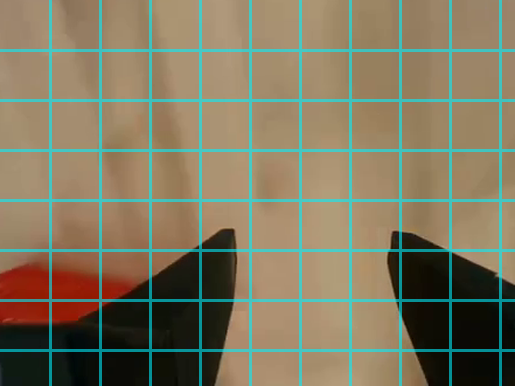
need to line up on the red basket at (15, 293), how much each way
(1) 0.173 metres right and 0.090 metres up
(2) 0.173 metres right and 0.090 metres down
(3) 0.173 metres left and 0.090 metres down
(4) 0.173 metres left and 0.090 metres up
3
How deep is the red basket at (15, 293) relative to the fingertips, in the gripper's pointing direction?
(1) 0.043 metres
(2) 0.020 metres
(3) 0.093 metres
3
